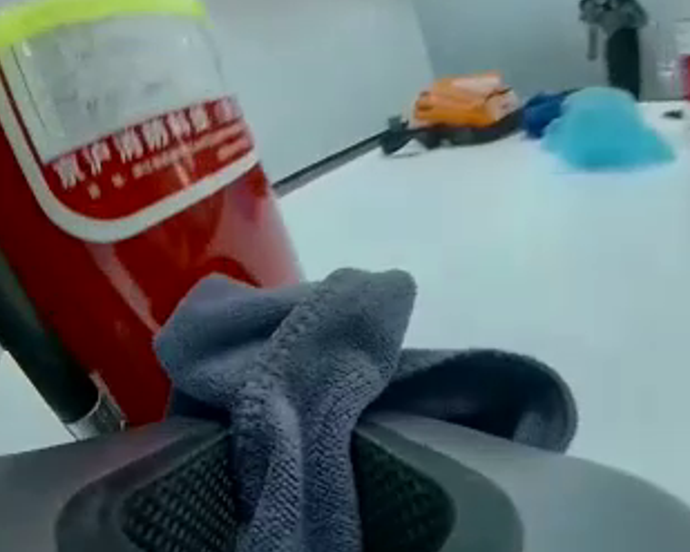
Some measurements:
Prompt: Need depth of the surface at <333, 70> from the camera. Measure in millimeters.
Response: About 4069 millimeters.

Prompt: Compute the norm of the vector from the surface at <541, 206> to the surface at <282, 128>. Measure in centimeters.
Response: That's roughly 408.1 centimeters.

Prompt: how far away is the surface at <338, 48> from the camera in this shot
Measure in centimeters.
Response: Somewhere near 401.9 centimeters.

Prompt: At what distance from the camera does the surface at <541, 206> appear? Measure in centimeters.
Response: The camera is 28.4 centimeters from the surface at <541, 206>.

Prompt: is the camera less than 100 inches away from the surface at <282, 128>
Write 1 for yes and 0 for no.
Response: 0

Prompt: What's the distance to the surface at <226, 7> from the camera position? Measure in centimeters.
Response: Somewhere near 297.7 centimeters.

